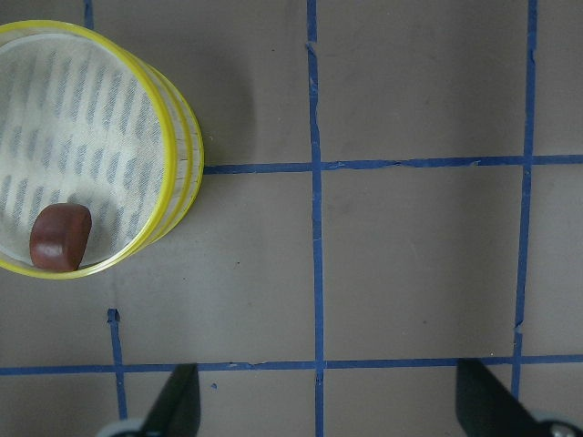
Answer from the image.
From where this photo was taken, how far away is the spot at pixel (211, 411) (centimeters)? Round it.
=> 52 centimeters
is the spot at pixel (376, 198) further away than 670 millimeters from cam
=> no
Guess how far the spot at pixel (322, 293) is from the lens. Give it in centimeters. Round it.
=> 50 centimeters
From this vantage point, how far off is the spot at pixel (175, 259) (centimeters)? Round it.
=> 50 centimeters
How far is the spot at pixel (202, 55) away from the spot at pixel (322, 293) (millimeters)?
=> 301 millimeters
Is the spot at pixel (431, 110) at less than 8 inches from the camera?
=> no
